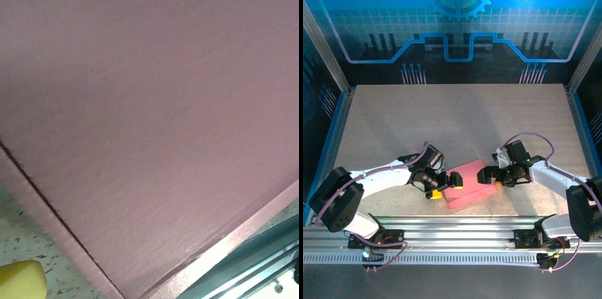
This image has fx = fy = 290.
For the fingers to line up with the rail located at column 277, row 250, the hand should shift 92 mm right.
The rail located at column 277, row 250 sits 285 mm from the camera.
